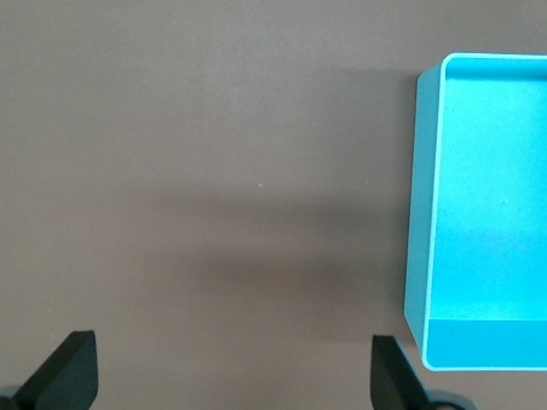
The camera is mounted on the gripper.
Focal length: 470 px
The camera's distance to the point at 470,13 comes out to 0.52 meters.
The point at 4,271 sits 0.57 meters from the camera.
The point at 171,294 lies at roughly 0.58 meters from the camera.
